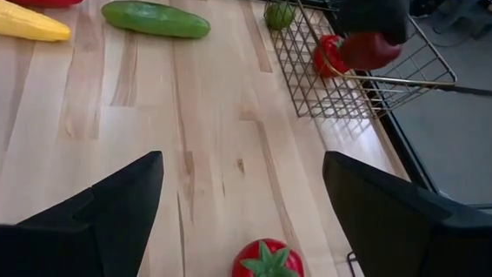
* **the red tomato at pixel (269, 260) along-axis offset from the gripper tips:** 0.094 metres
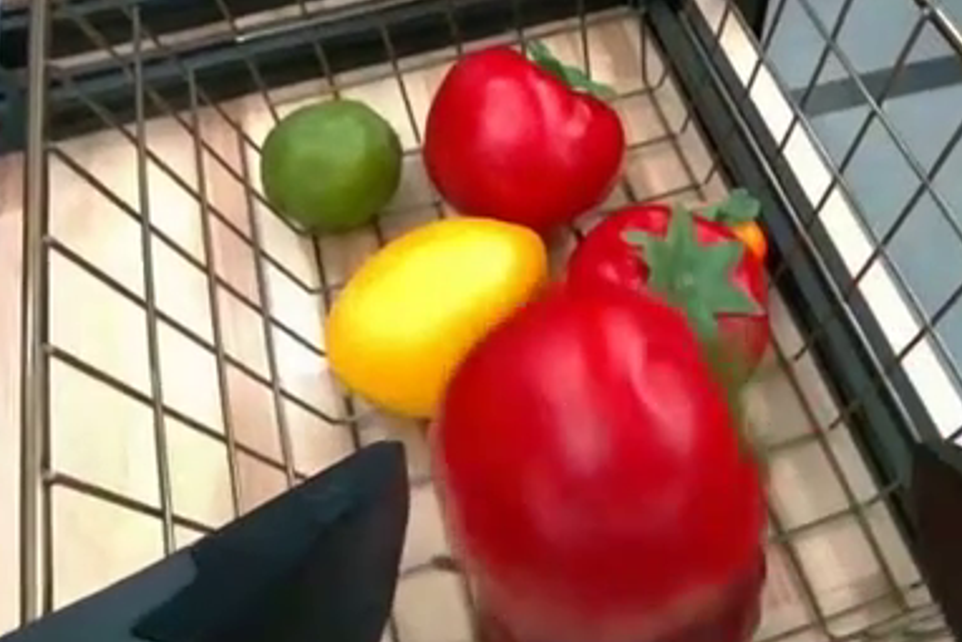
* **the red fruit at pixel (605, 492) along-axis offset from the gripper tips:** 0.057 metres
